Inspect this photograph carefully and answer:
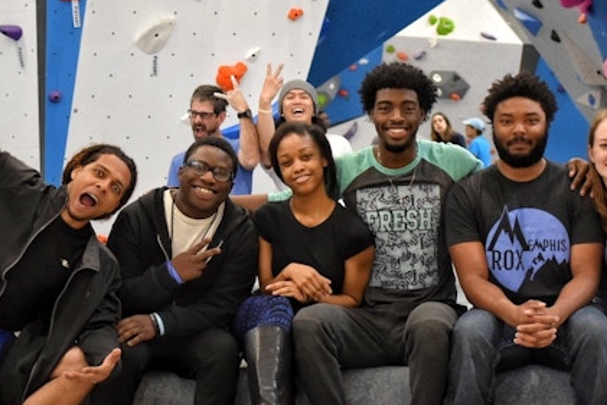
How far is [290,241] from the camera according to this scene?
3584mm

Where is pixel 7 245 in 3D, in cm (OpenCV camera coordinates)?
(-88, 13, 338)

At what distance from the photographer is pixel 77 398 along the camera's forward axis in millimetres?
3269

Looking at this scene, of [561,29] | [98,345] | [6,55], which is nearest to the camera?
[98,345]

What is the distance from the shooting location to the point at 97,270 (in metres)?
3.36

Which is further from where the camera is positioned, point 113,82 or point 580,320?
point 113,82

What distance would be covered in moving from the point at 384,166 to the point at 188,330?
849mm

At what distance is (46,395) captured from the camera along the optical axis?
3.24 m

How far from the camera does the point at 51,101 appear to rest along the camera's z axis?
6213mm

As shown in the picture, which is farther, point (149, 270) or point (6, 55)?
point (6, 55)

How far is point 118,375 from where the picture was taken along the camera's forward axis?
3.33 metres

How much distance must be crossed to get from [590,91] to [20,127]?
6460 mm

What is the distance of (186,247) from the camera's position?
3603mm

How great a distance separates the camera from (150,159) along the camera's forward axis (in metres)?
6.33

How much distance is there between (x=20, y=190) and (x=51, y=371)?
57 centimetres

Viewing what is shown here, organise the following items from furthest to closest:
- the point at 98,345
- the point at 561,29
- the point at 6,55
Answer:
the point at 561,29, the point at 6,55, the point at 98,345

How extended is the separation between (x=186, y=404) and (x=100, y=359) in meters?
0.43

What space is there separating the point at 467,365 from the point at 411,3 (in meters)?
4.16

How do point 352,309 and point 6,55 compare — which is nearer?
point 352,309

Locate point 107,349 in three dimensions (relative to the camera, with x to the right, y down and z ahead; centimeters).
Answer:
(-57, 43, 326)

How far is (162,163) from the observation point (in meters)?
6.35

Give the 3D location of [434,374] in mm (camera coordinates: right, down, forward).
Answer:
(386, 505, 3282)

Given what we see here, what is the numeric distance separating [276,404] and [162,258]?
667 millimetres
